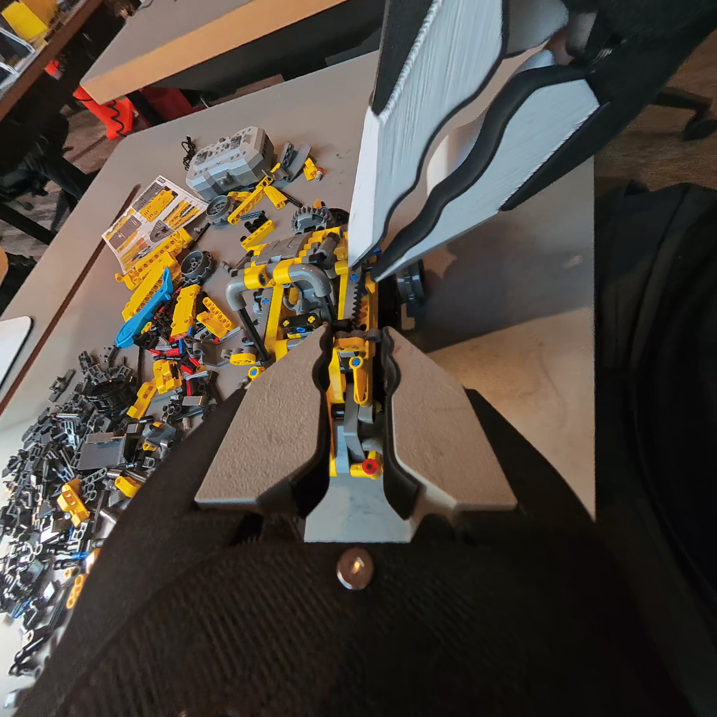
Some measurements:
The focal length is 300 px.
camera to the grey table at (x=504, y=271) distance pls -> Approximately 20.4 centimeters.
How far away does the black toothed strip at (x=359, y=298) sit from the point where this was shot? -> Approximately 16.1 centimeters.
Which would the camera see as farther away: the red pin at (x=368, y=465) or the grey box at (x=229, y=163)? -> The grey box.
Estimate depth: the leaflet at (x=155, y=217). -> Approximately 41.4 centimeters.
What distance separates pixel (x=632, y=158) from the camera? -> Approximately 92.2 centimeters.
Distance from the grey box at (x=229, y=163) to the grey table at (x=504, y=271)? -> Approximately 31.2 centimeters.
